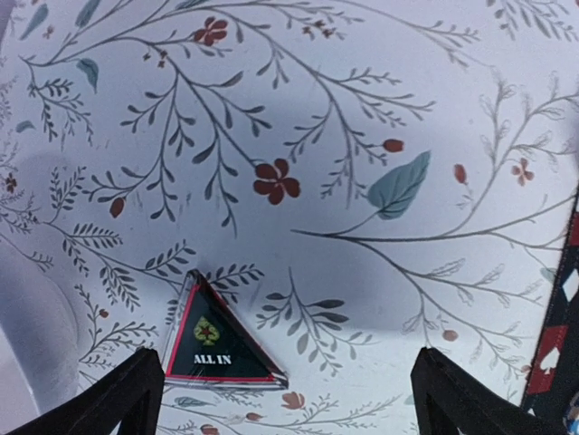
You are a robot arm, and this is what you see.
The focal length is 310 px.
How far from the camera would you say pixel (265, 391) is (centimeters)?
The camera is 13.3 cm from pixel (265, 391).

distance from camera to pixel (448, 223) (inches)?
Approximately 4.5 in.

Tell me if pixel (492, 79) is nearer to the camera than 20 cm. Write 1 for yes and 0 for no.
1

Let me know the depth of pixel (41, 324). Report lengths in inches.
3.9 in, roughly.

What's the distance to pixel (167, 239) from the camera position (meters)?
0.133 m, roughly.

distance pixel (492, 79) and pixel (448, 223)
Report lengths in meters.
Somewhere around 0.068 m.

